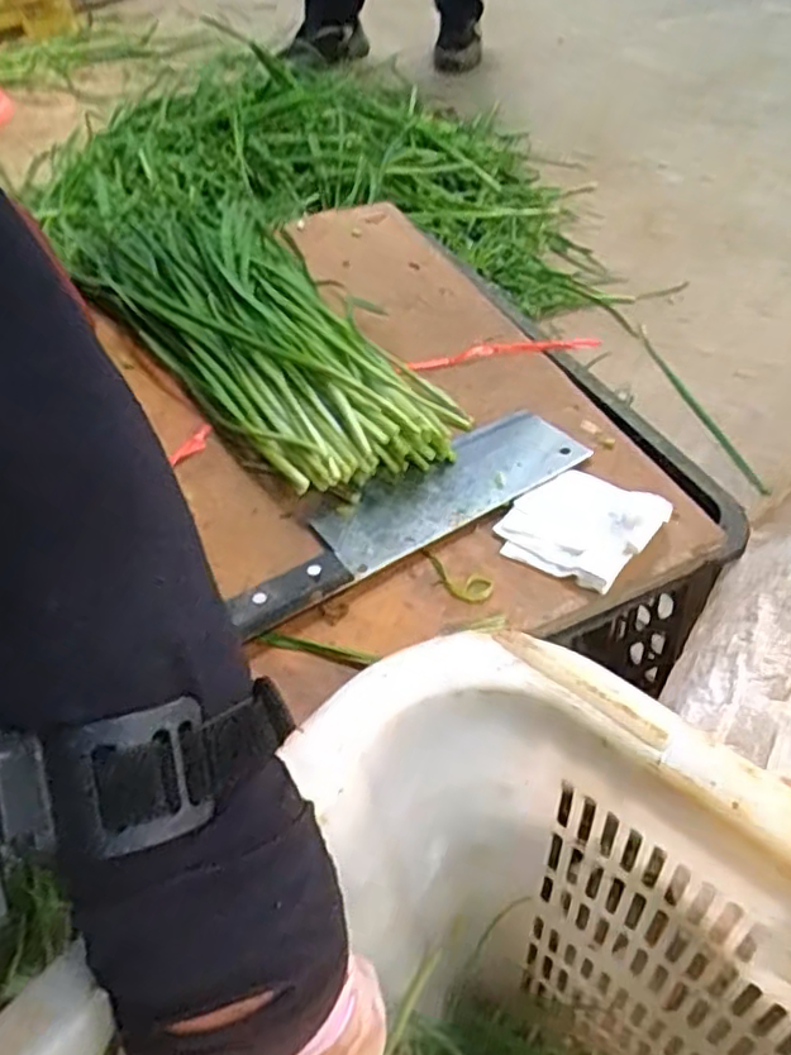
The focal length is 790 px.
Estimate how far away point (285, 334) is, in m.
0.558
